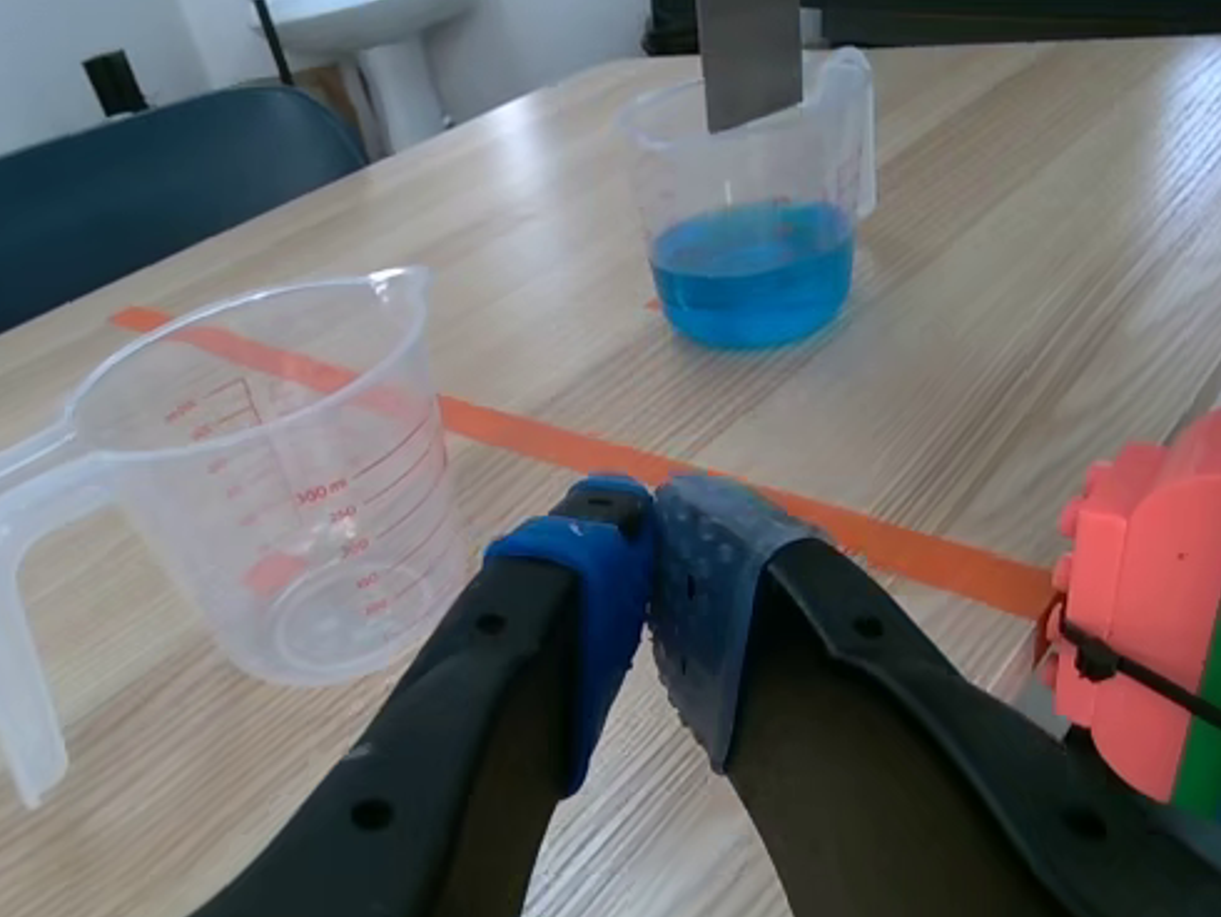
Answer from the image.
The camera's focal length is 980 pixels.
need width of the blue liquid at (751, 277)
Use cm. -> 7.2 cm.
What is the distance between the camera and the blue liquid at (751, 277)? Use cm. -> 35.6 cm.
